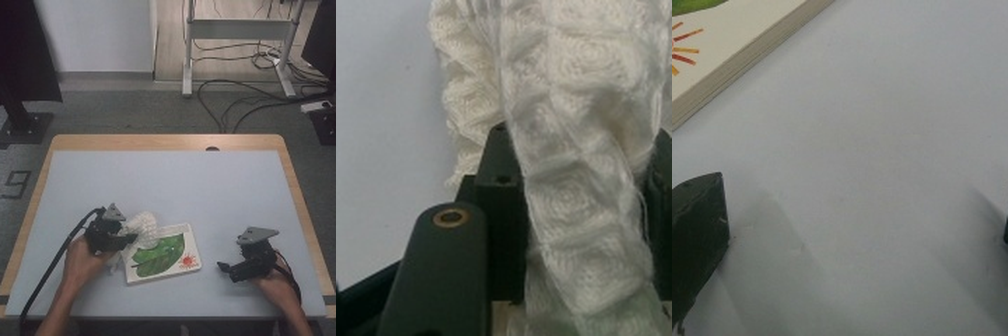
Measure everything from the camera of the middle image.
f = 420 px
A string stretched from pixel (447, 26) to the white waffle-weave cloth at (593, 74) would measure 0.05 metres.
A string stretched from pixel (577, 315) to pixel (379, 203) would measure 0.08 metres.
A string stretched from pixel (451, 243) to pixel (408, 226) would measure 0.06 metres.
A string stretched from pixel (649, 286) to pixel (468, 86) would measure 0.06 metres.
